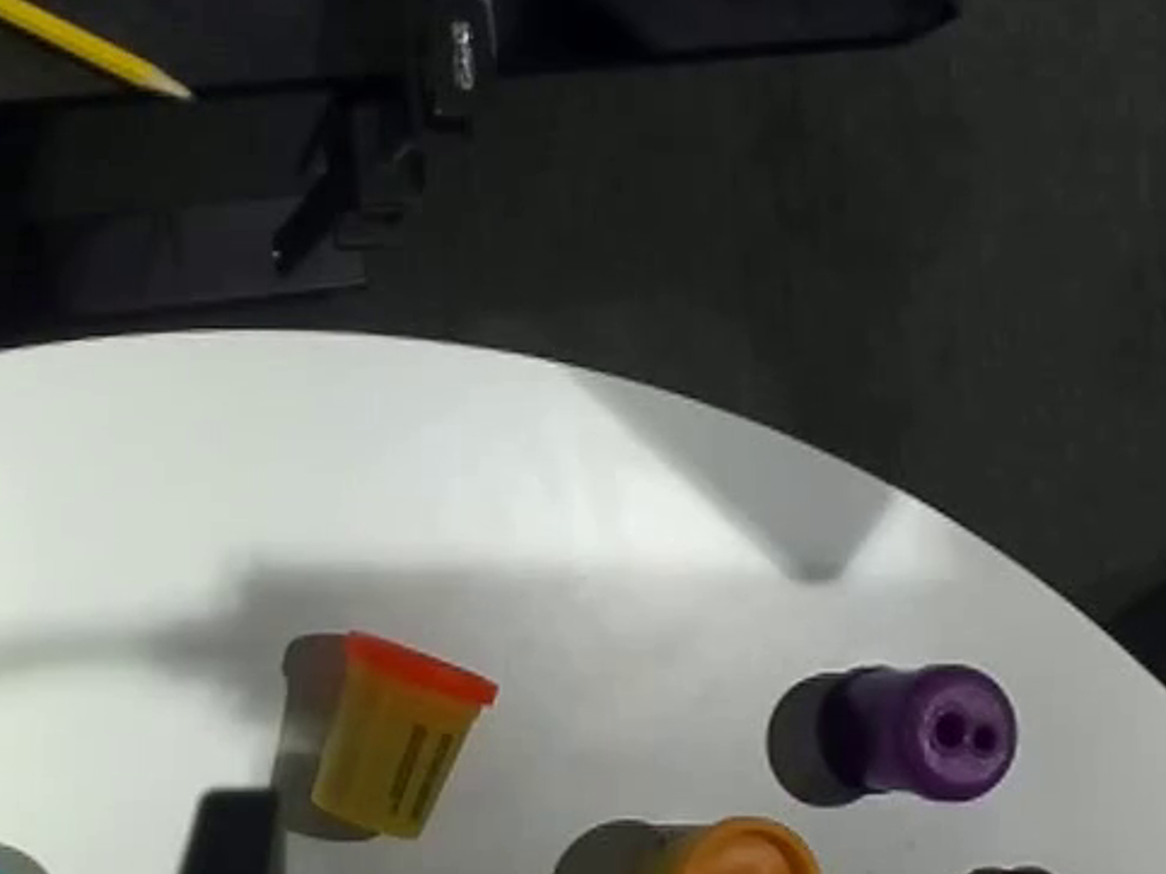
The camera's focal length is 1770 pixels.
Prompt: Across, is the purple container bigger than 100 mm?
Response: No

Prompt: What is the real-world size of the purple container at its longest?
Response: 64 mm, roughly.

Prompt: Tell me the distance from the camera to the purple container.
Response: The camera is 579 mm from the purple container.

